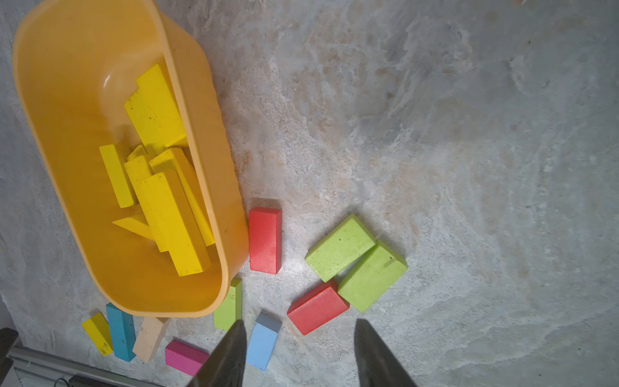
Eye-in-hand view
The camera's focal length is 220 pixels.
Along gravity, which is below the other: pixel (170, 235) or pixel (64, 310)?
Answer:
Pixel (64, 310)
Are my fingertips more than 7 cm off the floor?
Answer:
Yes
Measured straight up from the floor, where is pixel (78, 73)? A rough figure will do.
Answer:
About 3 cm
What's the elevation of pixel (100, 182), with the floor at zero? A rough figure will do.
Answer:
About 3 cm
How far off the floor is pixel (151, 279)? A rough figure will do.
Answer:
About 3 cm
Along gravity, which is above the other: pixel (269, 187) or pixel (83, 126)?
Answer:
Pixel (83, 126)
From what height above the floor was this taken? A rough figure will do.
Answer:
About 20 cm
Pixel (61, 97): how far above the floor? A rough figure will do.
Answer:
About 4 cm
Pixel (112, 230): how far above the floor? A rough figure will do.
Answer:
About 4 cm
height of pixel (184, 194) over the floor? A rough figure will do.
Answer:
About 3 cm
